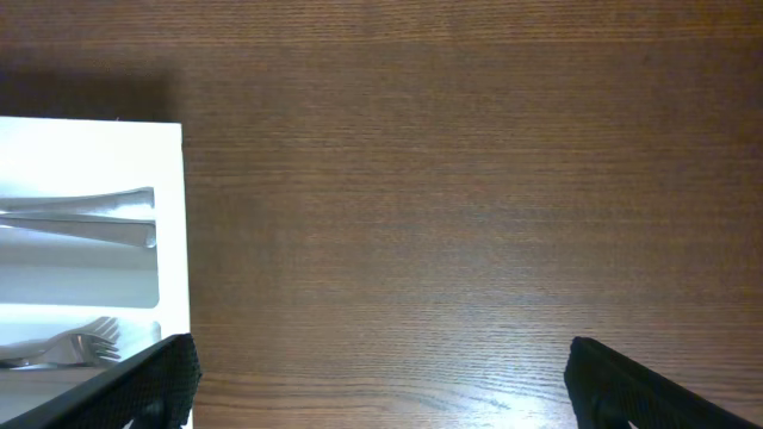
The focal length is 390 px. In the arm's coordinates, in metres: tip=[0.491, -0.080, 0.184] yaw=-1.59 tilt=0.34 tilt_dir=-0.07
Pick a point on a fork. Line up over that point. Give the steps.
Fork: pixel (78, 349)
Where the gripper would land: (374, 236)
Offset right in the picture ≈ -0.222 m
Offset up in the picture ≈ -0.088 m
Picture right, in the arm's axes = (cos(yaw), sin(yaw)) = (cos(-1.59), sin(-1.59)) = (-0.019, -1.000)
Picture up, in the arm's axes = (-sin(yaw), cos(yaw)) = (1.000, -0.019)
Move = offset right × picture right + offset up × picture up = -0.222 × (-0.019, -1.000) + (-0.088) × (1.000, -0.019) = (-0.084, 0.224) m
New position = tip + move = (0.491, -0.080) + (-0.084, 0.224) = (0.407, 0.144) m
Distance to move = √((-0.084)² + 0.224²) = 0.239 m
Lined up already (within 0.02 m)? 0.239 ≥ 0.02, so no
